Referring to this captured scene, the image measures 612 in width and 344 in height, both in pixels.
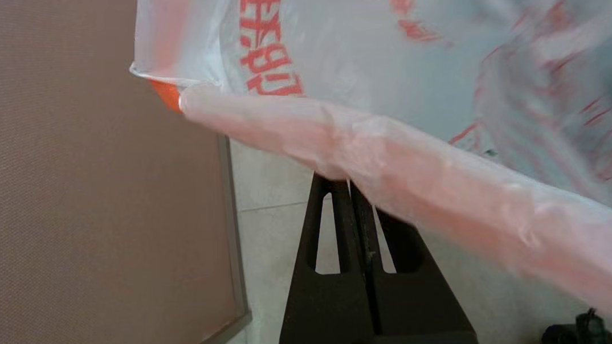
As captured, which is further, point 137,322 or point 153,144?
point 153,144

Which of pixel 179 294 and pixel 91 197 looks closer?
pixel 91 197

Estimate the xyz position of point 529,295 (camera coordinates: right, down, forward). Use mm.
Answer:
(373, 207, 600)

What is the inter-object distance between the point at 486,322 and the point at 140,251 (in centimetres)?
54.7

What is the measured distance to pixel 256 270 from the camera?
63.8 cm

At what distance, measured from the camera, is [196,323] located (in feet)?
1.435

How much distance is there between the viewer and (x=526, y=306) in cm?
59.7

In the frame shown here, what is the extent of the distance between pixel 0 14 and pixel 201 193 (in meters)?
0.299

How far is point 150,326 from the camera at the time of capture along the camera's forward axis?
1.120 ft

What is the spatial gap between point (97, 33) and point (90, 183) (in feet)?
0.437

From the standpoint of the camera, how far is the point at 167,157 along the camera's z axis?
419mm

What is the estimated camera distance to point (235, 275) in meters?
0.582

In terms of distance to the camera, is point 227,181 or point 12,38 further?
point 227,181

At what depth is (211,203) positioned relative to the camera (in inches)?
21.20

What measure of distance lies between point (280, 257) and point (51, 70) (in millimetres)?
455

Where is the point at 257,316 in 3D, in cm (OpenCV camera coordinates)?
(-8.2, 24.4, 61.9)

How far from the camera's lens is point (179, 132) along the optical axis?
0.462m

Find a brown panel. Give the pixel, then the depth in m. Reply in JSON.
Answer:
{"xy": [64, 168], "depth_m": 0.264}
